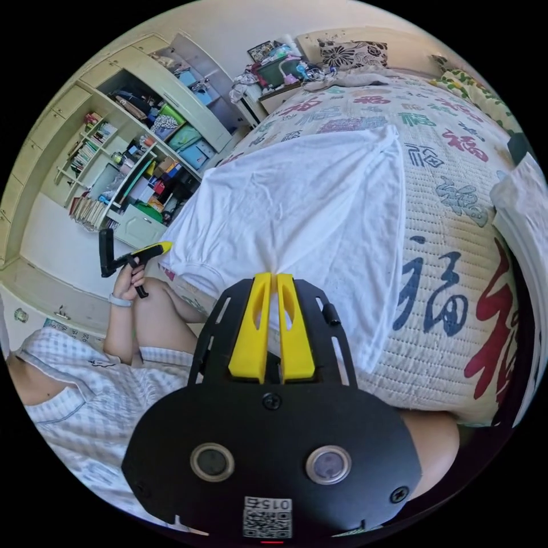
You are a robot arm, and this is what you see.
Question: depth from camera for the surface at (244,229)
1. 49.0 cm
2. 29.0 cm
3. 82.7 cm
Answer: 2

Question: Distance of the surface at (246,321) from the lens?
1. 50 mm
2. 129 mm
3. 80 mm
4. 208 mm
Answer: 3

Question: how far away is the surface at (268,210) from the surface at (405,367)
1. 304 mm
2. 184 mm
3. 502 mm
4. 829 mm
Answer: 1

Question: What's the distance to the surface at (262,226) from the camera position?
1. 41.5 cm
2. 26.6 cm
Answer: 2

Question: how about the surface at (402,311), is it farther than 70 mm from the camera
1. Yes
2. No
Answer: 1

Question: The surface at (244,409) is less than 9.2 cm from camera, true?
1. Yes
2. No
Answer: 1

